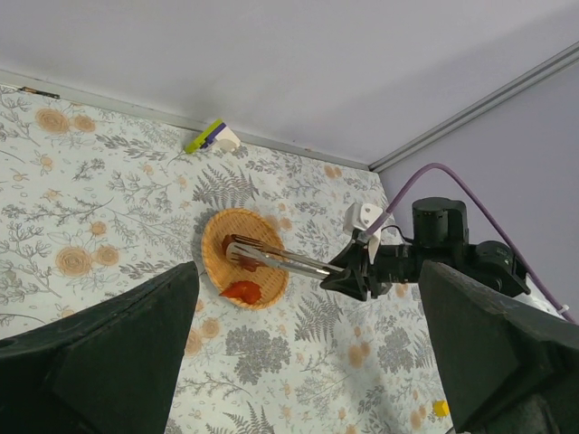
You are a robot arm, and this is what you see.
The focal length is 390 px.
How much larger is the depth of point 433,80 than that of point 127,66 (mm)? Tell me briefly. Looks like 248 mm.
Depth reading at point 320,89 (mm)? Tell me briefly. It's 762 mm away.
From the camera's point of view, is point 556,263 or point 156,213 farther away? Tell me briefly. Point 556,263 is farther.
